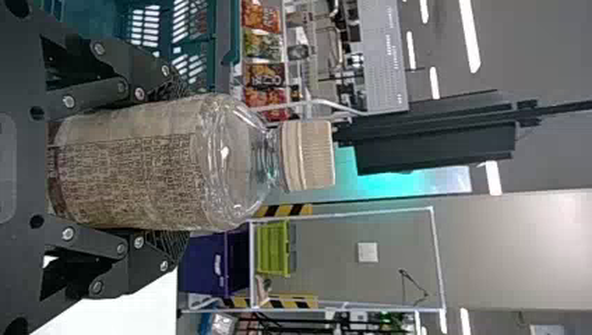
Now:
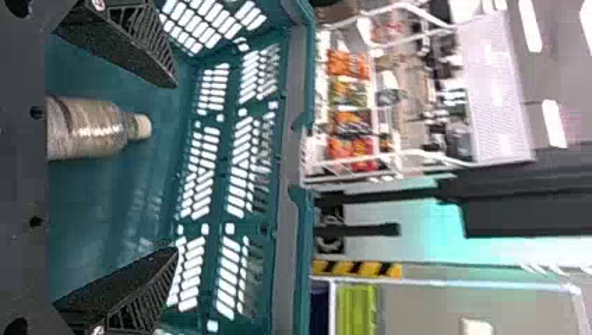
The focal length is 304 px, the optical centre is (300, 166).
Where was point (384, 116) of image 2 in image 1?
[297, 71]
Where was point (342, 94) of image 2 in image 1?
[257, 47]
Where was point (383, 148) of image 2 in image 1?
[294, 98]
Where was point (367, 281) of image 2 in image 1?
[282, 218]
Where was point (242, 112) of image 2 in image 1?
[177, 49]
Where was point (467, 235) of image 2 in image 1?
[360, 172]
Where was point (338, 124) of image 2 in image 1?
[254, 76]
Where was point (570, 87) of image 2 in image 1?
[447, 56]
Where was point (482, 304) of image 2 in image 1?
[371, 229]
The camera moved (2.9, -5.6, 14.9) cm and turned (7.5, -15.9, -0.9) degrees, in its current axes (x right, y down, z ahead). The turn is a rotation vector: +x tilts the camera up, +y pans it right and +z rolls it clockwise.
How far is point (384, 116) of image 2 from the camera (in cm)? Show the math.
In image 1: (297, 71)
Lens distortion: small
With the camera's turn undone = (297, 71) rotated by (-7.5, 15.9, 0.9) degrees = (383, 111)
Parallax in y = 111 - 116 = -5 px, too small to triangulate
Depth ≈ 132.9 cm
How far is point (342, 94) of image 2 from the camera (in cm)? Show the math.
In image 1: (257, 47)
Lens distortion: small
With the camera's turn undone = (257, 47) rotated by (-7.5, 15.9, 0.9) degrees = (344, 91)
Parallax in y = 91 - 94 = -3 px, too small to triangulate
Depth ≈ 154.2 cm
